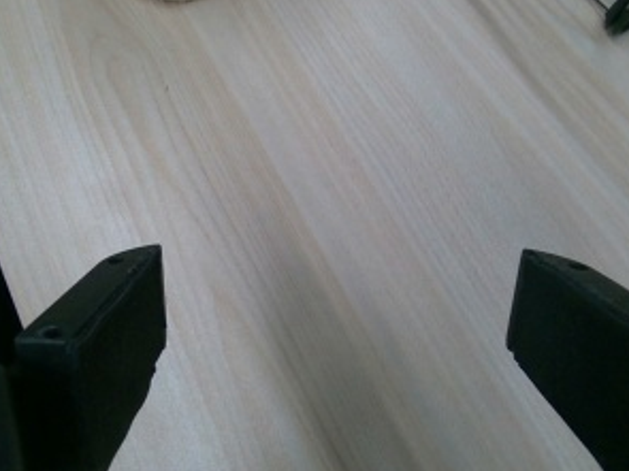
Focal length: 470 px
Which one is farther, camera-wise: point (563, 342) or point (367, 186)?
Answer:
point (367, 186)
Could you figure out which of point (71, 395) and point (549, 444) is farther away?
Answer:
point (549, 444)
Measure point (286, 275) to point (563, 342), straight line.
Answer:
approx. 9.5 centimetres
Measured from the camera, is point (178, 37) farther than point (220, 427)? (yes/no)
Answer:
yes
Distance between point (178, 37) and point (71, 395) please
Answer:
approx. 16.4 centimetres
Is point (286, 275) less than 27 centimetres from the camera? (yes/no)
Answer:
yes
